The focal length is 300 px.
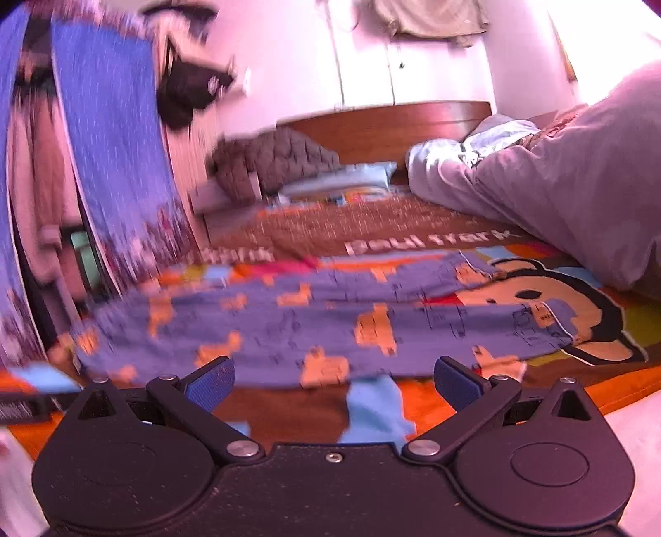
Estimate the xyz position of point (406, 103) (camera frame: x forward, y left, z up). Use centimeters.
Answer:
(183.5, -49.5, 125.1)

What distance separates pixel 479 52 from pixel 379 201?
5.246 feet

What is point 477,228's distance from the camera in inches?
28.21

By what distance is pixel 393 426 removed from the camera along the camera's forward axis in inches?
6.85

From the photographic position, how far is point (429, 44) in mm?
1631

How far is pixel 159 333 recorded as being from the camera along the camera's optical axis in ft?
1.241

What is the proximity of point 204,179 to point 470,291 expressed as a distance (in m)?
1.803

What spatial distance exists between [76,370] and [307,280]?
1.243ft

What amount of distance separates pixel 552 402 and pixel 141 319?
48.3 centimetres

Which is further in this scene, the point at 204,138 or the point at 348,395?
the point at 204,138

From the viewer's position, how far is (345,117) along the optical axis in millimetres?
1852

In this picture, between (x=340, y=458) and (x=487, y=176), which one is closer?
(x=340, y=458)

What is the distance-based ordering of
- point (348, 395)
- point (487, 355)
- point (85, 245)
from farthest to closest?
1. point (85, 245)
2. point (487, 355)
3. point (348, 395)

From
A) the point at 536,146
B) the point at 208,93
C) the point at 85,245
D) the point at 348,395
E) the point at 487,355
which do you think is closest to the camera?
the point at 348,395

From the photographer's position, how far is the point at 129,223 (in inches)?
39.69

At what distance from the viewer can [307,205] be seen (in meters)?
1.488

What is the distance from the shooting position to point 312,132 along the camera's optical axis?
189.0cm

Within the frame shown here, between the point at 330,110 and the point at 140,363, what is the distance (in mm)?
2040

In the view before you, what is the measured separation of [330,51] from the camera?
1.734 m

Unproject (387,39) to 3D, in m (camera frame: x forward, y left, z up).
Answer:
(1.652, -0.371, 1.727)

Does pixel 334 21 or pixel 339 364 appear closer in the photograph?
pixel 339 364

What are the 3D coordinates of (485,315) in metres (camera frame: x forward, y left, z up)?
(0.315, -0.168, -0.036)

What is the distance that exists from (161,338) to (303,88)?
6.846 feet
